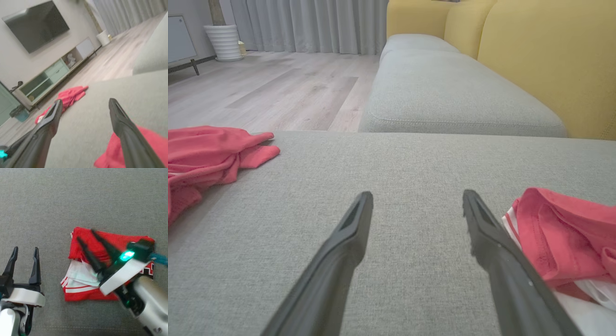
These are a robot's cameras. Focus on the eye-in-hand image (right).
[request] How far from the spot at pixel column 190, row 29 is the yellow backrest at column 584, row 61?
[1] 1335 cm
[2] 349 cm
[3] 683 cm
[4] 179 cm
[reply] 2
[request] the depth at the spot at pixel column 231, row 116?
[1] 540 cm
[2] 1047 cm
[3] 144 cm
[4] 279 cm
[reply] 3
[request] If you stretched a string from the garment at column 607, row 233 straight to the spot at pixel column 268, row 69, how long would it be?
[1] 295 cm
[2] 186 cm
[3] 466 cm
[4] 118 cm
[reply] 1
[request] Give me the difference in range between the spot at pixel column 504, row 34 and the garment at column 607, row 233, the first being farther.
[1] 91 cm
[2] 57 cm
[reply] 1
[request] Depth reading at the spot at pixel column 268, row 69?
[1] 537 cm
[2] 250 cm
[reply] 2
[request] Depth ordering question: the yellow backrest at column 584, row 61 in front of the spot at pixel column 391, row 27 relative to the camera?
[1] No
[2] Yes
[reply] 2
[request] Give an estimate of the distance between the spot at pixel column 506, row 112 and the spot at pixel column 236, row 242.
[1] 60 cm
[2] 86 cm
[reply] 1
